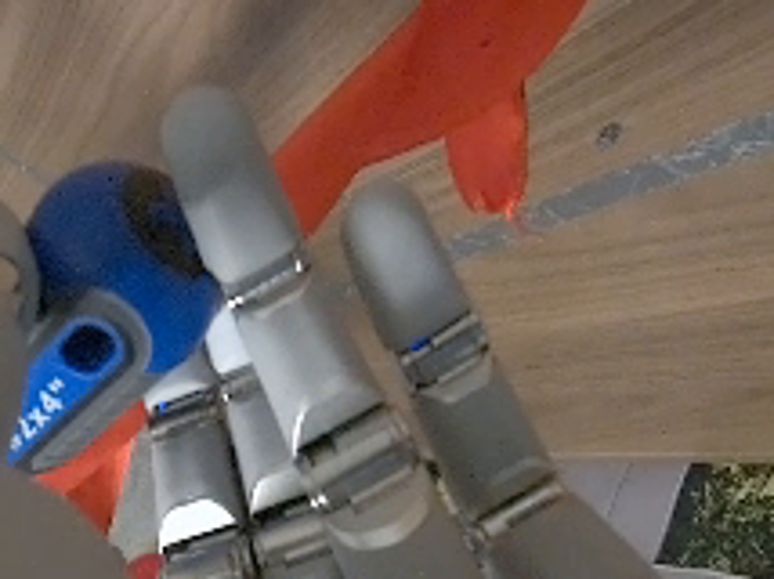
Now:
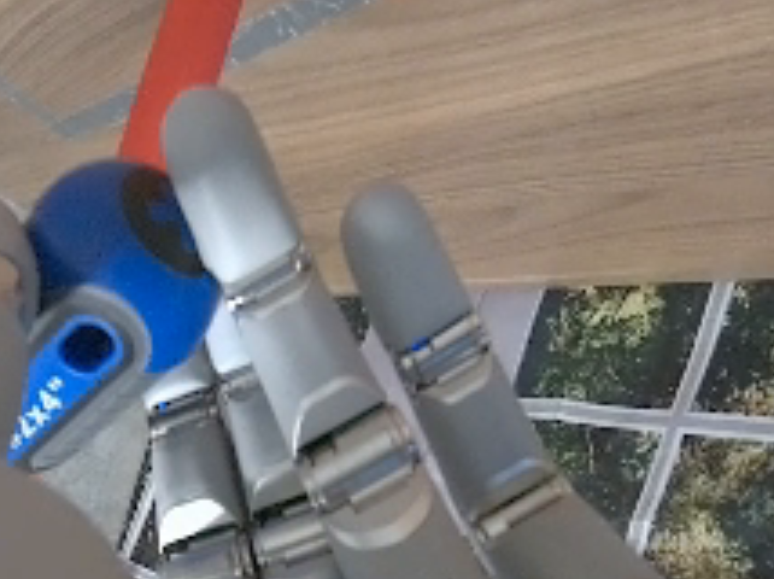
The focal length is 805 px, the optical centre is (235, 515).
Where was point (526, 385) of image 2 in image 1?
[671, 553]
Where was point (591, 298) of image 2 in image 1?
[735, 475]
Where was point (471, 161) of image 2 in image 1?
[609, 357]
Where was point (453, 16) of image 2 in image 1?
[584, 252]
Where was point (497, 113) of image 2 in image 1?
[629, 323]
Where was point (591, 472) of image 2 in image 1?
out of view
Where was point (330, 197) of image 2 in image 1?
hidden
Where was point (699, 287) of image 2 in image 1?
out of view
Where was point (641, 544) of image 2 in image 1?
out of view
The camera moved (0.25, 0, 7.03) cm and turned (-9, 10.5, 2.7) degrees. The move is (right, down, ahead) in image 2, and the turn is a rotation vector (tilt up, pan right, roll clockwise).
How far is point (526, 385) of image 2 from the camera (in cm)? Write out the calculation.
In image 1: (671, 553)
Lens distortion: small, but non-square pixels can throw off triangulation
Depth ~ 54.0 cm
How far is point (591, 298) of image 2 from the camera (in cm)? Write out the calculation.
In image 1: (735, 475)
Lens distortion: small, but non-square pixels can throw off triangulation
Depth ~ 52.5 cm
